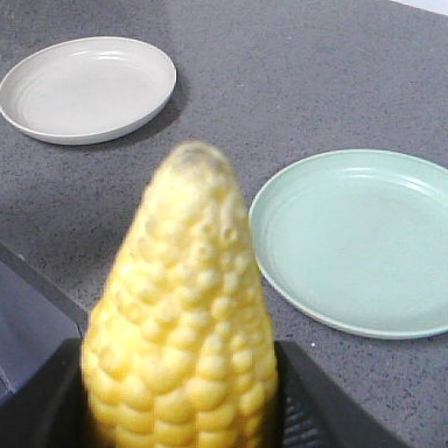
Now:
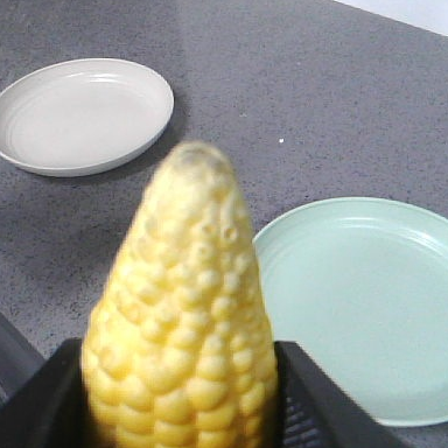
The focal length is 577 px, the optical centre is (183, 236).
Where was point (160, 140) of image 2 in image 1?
[164, 110]
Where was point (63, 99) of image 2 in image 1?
[68, 76]
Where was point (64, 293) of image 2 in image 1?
[86, 246]
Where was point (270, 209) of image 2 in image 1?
[272, 166]
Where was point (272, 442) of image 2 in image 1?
on the gripper
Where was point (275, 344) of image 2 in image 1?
on the gripper
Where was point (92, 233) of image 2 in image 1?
[108, 194]
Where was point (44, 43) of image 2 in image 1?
[44, 27]
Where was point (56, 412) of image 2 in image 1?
on the gripper
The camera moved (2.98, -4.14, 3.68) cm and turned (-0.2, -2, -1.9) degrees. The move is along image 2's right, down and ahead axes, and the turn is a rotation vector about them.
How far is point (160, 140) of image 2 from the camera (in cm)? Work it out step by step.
In image 1: (164, 110)
Lens distortion: small
Corrected for the turn = (164, 110) rotated by (0.2, 2, 1.9) degrees = (188, 108)
Parallax in y = 108 - 140 = -32 px
Pixels from centre = 108 - 236 = -128 px
Depth = (focal length * move down - pixels from centre * move ahead) / parallax = (577 * (-4.14) - (-128) * 3.68) / (-32) = (-2388.78 - (-471.04)) / (-32) = -1917.74 / (-32) = 59.9 cm
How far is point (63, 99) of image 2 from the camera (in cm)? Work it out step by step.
In image 1: (68, 76)
Lens distortion: small
Corrected for the turn = (68, 76) rotated by (0.2, 2, 1.9) degrees = (94, 71)
Parallax in x = 94 - 63 = 31 px
Pixels from centre = 94 - 183 = -89 px
Depth = (focal length * move right - pixels from centre * move ahead) / parallax = (577 * 2.98 - (-89) * 3.68) / 31 = (1719.46 - (-327.52)) / 31 = 2046.98 / 31 = 66.0 cm
